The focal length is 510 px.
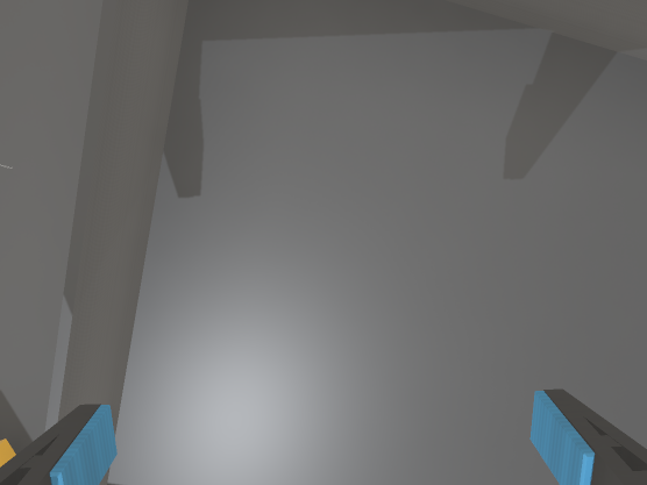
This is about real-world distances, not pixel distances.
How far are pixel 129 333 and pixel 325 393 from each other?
0.243ft

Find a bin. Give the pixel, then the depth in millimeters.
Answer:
[386, 243], 180 millimeters

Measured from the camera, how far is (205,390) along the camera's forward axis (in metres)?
0.189

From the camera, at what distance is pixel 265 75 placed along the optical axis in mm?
166

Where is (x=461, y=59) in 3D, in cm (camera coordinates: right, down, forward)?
(4.6, -6.0, 16.8)

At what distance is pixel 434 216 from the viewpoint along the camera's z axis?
0.588ft

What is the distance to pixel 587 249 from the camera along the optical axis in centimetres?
18.5

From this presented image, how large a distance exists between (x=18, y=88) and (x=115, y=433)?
0.124 meters

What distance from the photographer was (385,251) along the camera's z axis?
0.181 metres

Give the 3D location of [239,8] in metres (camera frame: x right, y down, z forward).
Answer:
(-0.026, -0.073, 0.161)

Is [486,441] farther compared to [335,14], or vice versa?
[486,441]

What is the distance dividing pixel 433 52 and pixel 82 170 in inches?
4.50

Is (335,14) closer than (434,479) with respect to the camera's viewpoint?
Yes

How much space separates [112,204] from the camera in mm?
130

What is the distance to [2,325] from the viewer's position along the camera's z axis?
18.3cm

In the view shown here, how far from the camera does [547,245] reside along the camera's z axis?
0.184 m

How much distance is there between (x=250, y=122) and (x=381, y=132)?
44 millimetres
